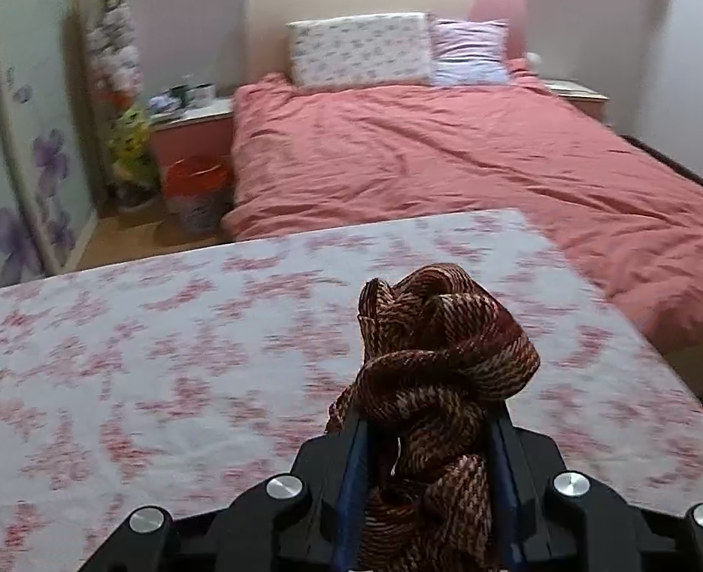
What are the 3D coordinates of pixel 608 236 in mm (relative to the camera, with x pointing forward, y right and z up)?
(942, 584, 115)

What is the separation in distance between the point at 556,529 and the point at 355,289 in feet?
1.158

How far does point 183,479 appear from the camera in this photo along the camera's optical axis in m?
0.264

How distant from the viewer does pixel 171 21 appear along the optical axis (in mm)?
1910

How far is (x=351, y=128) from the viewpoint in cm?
157.6

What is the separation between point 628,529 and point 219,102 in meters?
2.331

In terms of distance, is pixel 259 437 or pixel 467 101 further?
pixel 467 101

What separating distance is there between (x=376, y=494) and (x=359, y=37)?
2.215m

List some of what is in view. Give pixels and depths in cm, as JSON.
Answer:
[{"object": "floral tabletop", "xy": [57, 396], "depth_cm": 31.7}, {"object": "bundled brown woven cloth", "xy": [440, 396], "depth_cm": 9.9}]

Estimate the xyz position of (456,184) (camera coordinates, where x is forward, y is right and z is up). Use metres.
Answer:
(1.196, 0.274, 0.273)

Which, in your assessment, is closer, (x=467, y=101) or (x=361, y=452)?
(x=361, y=452)

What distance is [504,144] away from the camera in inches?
57.57

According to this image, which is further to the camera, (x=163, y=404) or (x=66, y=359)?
(x=66, y=359)

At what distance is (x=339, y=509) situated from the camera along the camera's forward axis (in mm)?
72

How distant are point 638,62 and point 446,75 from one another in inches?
64.26

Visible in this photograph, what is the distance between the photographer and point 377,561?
91 millimetres

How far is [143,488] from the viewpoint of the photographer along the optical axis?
25.7cm

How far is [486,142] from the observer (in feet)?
4.861
